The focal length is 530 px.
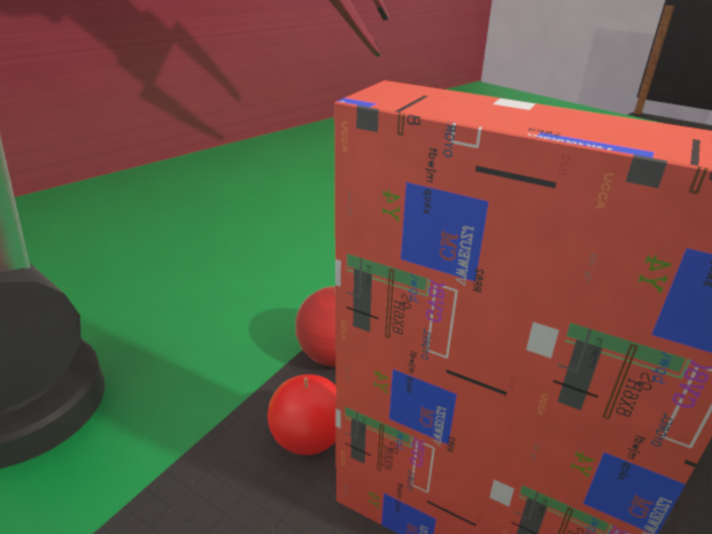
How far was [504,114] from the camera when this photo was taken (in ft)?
0.784

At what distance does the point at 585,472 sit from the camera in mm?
278

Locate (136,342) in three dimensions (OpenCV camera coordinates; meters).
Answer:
(-0.235, 0.081, 0.573)

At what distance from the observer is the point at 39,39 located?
810mm

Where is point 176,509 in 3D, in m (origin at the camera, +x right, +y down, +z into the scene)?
(-0.137, 0.185, 0.409)

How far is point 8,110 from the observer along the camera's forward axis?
81.9 centimetres

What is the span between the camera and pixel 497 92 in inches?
59.21

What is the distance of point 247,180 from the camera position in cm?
94.4

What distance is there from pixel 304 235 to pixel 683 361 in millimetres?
600

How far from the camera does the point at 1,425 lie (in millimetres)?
432

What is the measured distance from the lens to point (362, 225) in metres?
0.277

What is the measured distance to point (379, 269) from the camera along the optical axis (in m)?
0.285

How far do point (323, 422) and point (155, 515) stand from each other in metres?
0.143

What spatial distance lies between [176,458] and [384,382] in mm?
228

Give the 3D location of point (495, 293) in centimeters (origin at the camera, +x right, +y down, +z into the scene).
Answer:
(6.7, 1.3, 25.5)

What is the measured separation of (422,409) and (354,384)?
0.154ft
